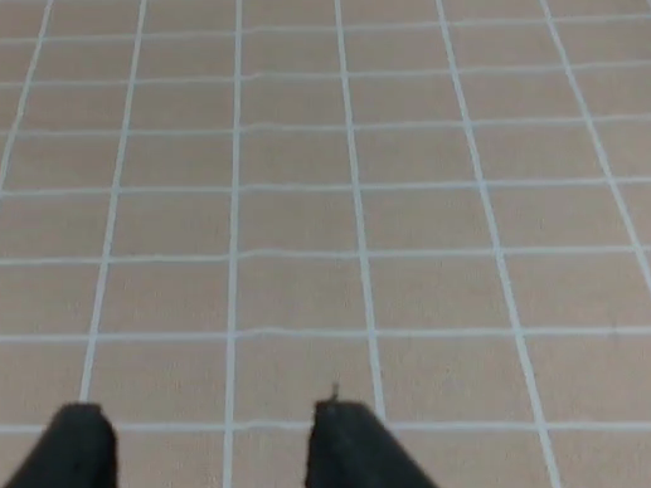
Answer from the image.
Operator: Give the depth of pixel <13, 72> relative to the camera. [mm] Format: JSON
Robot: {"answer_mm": 497}
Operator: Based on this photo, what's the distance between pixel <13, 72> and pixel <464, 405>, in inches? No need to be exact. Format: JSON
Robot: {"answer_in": 10}
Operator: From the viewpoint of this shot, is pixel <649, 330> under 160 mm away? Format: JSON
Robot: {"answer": false}
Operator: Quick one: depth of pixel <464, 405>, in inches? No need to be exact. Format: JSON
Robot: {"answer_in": 14}
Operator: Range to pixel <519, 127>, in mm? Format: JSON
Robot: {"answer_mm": 472}
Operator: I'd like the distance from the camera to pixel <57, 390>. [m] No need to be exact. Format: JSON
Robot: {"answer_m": 0.36}
